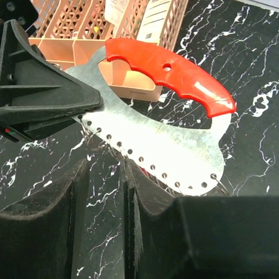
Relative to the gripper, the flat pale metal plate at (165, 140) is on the right.
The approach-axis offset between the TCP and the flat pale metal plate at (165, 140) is 2.3 cm.
